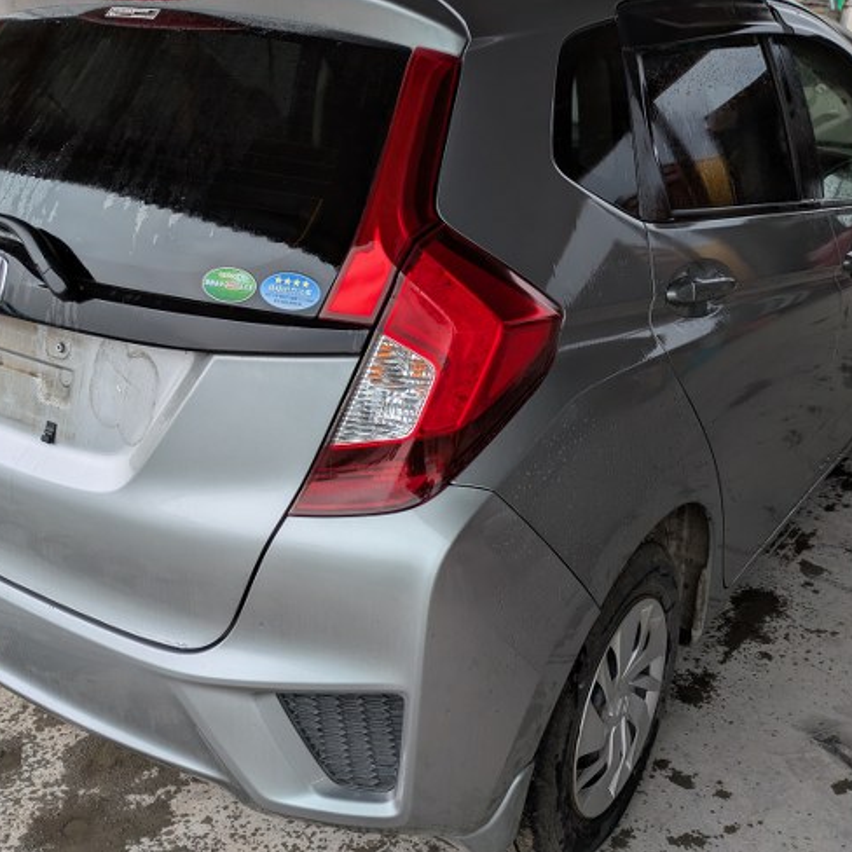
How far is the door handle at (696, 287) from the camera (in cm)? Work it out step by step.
Opposite edges: (664, 298), (737, 281)
True size ≈ 11.2 cm
Size in pixels = √((737 − 664)² + (298 − 281)²) = 75 px
Focal length ≈ 1010 px
Distance from the camera = focal length × true size ÷ size in pixels = 1010 × 11.2 ÷ 75 = 150.8 cm
